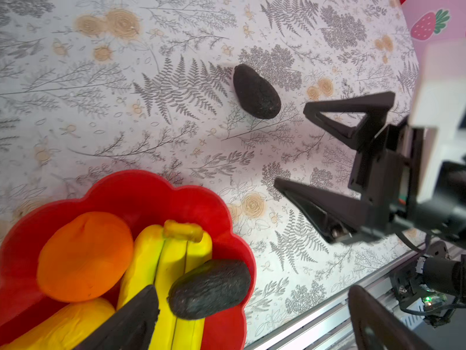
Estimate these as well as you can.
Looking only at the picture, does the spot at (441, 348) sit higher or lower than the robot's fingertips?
lower
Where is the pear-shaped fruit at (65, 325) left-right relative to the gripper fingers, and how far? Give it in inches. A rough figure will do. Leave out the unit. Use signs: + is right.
-6
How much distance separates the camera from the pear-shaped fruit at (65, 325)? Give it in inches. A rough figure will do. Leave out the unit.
7
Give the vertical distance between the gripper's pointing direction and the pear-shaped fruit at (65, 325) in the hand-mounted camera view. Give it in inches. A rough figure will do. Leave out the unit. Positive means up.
-4
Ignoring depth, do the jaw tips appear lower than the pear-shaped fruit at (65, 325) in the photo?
no
